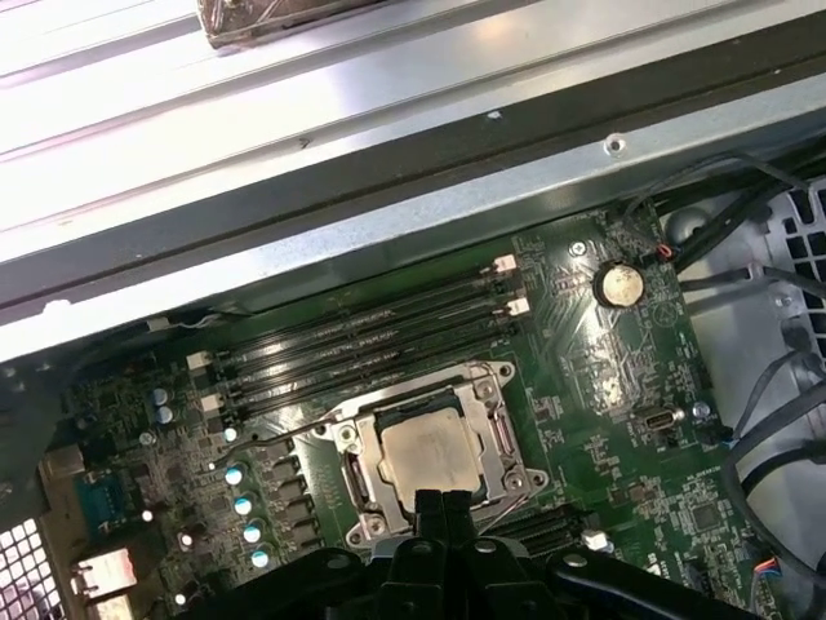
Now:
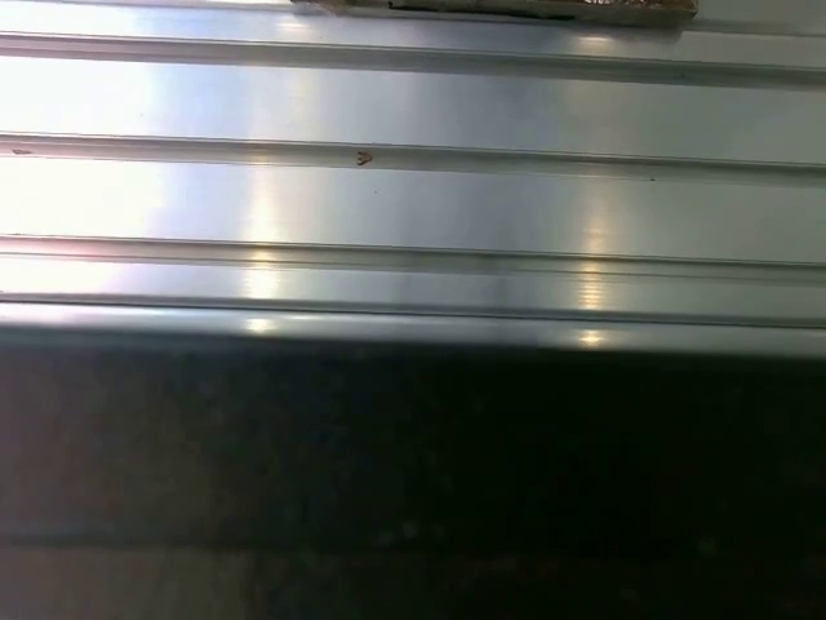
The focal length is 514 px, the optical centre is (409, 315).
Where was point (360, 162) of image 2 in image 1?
[303, 145]
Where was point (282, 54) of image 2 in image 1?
[224, 88]
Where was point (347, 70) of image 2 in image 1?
[273, 83]
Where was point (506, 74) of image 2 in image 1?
[384, 47]
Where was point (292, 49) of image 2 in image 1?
[229, 82]
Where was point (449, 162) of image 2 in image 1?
[366, 122]
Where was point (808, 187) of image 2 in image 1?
[620, 53]
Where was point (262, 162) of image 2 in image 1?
[238, 168]
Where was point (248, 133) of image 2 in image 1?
[221, 152]
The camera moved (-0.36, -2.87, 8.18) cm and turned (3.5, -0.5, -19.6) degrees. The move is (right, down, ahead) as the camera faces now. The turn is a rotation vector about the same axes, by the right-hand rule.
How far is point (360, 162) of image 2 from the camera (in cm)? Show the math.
Match in image 1: (303, 145)
Lens distortion: small
Corrected for the turn = (303, 145) rotated by (-3.5, 0.5, 19.6) degrees = (366, 155)
Parallax in y = 155 - 162 = -7 px, too small to triangulate
Depth ~ 20.6 cm
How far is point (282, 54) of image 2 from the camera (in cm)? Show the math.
Match in image 1: (224, 88)
Lens distortion: small
Corrected for the turn = (224, 88) rotated by (-3.5, 0.5, 19.6) degrees = (313, 78)
Parallax in x = 313 - 282 = 31 px
Pixels from centre = 313 - 409 = -96 px
Depth = (focal length * move right - pixels from centre * move ahead) / parallax = (514 * (-0.36) - (-96) * 8.18) / 31 = (-185.04 - (-785.28)) / 31 = 600.24 / 31 = 19.4 cm
